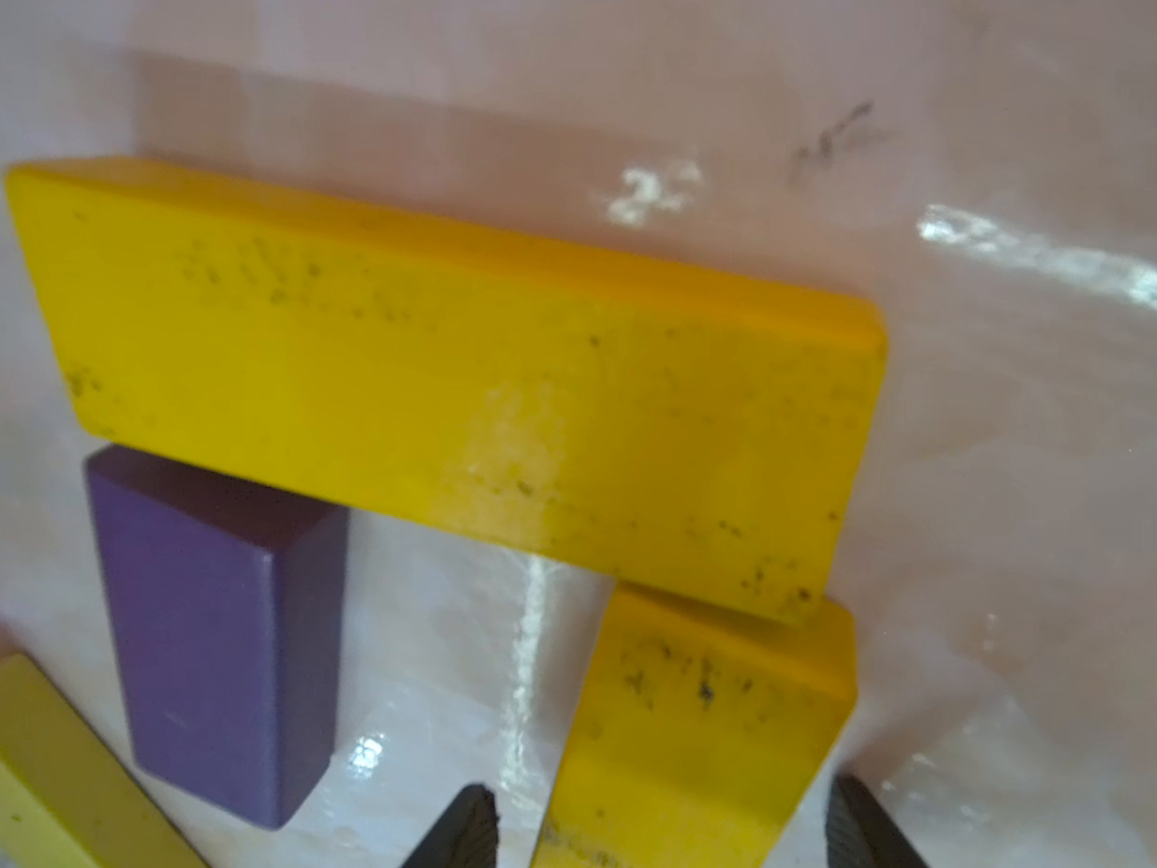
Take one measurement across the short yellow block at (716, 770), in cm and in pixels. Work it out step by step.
Real size ≈ 3.0 cm
Endpoints: (572, 727), (803, 797)
Size in the image = √((803 − 572)² + (797 − 727)²) = 241 px
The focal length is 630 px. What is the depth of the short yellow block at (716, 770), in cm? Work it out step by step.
Distance = focal length × real size ÷ size in the image = 630 × 3.0 ÷ 241 = 7.8 cm
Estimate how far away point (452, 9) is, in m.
0.07
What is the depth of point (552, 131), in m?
0.07
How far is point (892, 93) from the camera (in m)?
0.06
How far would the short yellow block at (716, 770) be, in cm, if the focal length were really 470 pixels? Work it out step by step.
Distance = focal length × real size ÷ size in the image = 470 × 3.0 ÷ 241 = 5.9 cm
